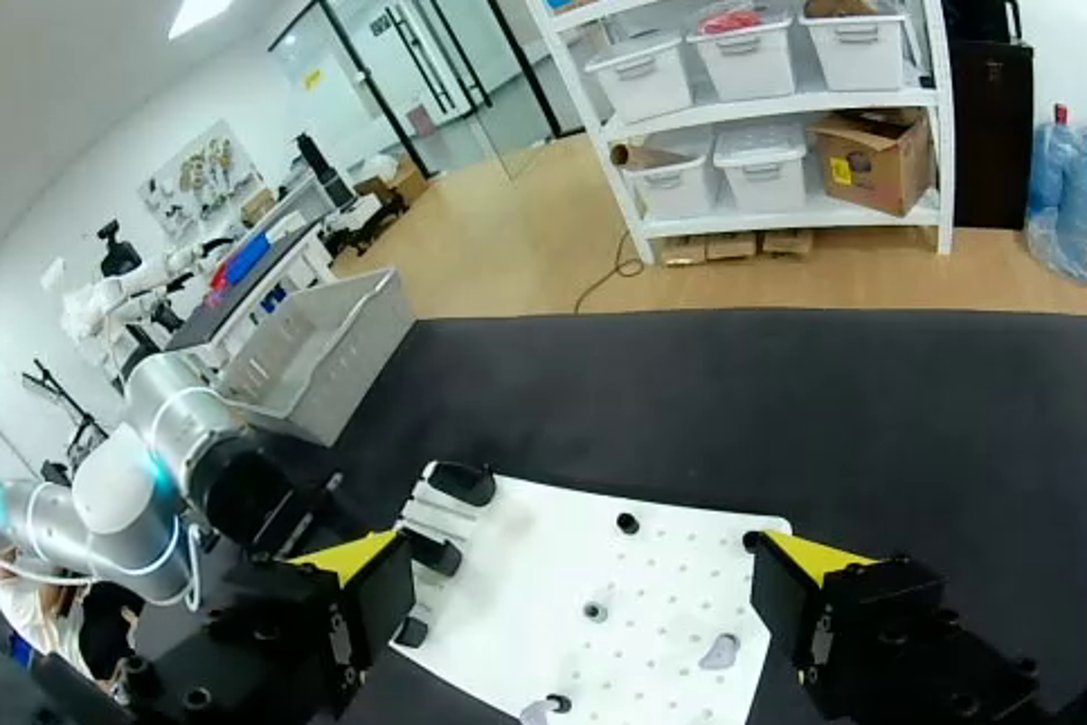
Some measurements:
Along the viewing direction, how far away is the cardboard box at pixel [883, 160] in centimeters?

~114.0 cm

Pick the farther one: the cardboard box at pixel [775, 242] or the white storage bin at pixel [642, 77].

the cardboard box

